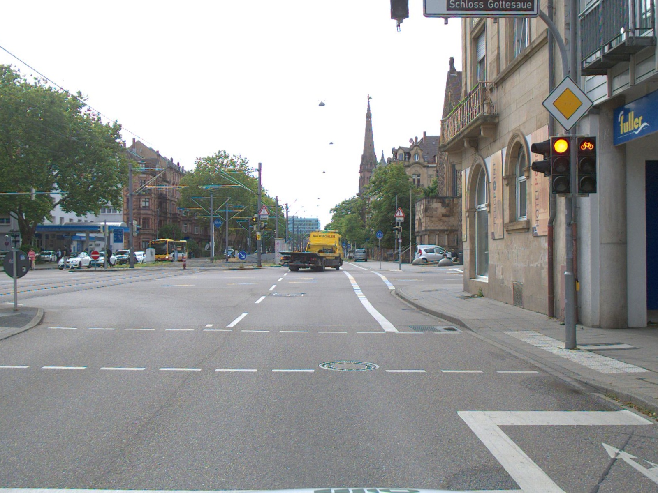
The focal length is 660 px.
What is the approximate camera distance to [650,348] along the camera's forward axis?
9.71 meters

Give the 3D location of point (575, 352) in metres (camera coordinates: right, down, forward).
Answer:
(3.59, 1.47, 9.67)

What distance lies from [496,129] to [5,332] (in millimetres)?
12737

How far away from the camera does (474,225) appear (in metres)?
21.1

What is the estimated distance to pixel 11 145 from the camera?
247 ft

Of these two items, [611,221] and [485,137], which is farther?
[485,137]

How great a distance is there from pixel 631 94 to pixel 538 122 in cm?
252

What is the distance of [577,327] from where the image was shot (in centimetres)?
1223

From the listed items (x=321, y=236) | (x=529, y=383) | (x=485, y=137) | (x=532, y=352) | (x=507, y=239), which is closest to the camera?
(x=529, y=383)

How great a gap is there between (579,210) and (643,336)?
9.59ft

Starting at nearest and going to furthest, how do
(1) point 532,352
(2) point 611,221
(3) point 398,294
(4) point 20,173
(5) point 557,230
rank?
1. (1) point 532,352
2. (2) point 611,221
3. (5) point 557,230
4. (3) point 398,294
5. (4) point 20,173

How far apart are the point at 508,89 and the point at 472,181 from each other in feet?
14.6

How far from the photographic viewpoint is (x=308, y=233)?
48775mm

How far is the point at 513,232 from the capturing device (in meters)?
16.4

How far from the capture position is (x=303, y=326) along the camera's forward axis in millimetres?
12972

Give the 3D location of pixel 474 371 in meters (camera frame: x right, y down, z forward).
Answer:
(1.77, 1.46, 8.11)

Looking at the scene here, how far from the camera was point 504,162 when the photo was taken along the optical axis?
1682cm

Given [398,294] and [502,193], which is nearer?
[502,193]

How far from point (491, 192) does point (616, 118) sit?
21.5ft

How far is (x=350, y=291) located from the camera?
2401 centimetres

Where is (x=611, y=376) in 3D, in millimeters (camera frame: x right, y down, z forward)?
(3274, 1438, 7688)

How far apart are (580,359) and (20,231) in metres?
77.3

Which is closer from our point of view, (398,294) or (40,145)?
(398,294)
